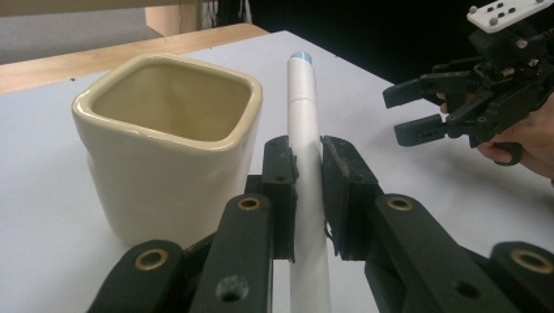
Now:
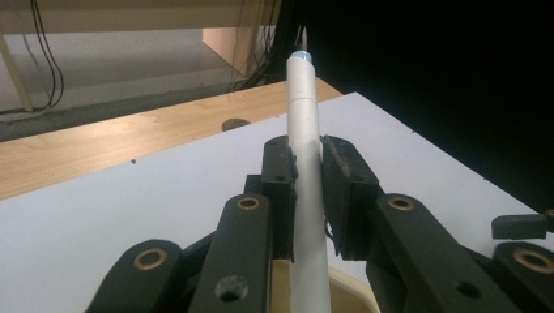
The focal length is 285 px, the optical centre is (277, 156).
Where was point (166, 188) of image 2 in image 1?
hidden
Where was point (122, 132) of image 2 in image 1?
[60, 66]
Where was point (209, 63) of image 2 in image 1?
hidden
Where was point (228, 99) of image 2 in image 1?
[164, 41]
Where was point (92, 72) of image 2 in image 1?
hidden
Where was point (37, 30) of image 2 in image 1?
out of view
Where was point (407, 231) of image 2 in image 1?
on the gripper
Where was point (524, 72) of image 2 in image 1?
[438, 12]
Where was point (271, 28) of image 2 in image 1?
[214, 4]
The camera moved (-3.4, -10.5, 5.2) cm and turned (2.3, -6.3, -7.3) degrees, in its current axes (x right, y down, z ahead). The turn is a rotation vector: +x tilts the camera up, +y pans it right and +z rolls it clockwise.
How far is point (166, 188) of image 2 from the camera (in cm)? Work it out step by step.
Same point in image 1: hidden, so can't triangulate
Estimated depth ~ 27.7 cm
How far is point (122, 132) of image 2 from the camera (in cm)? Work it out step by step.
Same point in image 1: (60, 66)
Lens distortion: small
Corrected for the turn = (60, 66) rotated by (-2.3, 6.3, 7.3) degrees = (119, 62)
Disparity in y = 62 - 132 = -70 px
Pixels from centre = 62 - 156 = -94 px
Depth = (focal length * move down - pixels from centre * move ahead) / disparity = (285 * (-10.5) - (-94) * 5.2) / (-70) = (-2992.5 - (-488.8)) / (-70) = -2503.7 / (-70) = 35.8 cm
